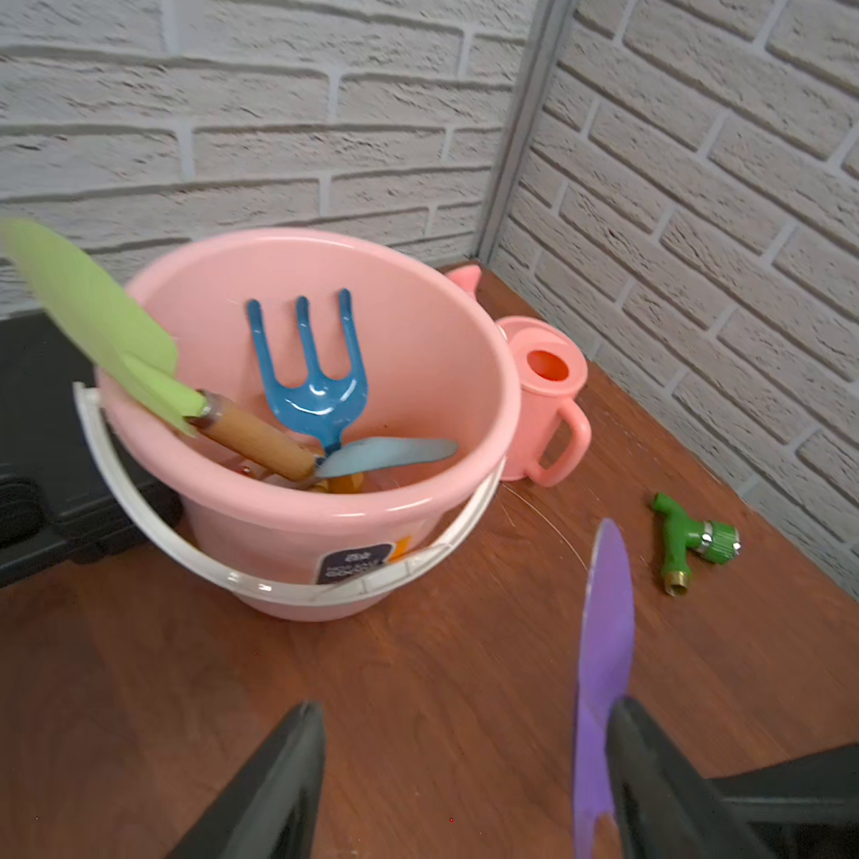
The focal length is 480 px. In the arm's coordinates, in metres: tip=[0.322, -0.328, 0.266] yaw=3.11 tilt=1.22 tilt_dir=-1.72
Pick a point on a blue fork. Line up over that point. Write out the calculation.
Blue fork: pixel (318, 406)
Spot straight below the gripper: (338, 840)
Gap right in the picture: about -0.064 m
Gap up in the picture: about 0.225 m
Picture right, in the arm's axes = (cos(yaw), sin(yaw)) = (cos(3.11), sin(3.11)) = (-1.000, 0.032)
Picture up, in the arm's axes = (-sin(yaw), cos(yaw)) = (-0.032, -1.000)
Move = gap right * picture right + gap up * picture up = -0.064 * (-1.000, 0.032) + 0.225 * (-0.032, -1.000) = (0.057, -0.227) m
Target = tip + move = (0.322, -0.328) + (0.057, -0.227) = (0.379, -0.555) m
Distance to move = sqrt(0.057^2 + (-0.227)^2) = 0.234 m
Lined up already (within 0.02 m)? 0.234 >= 0.02, so no
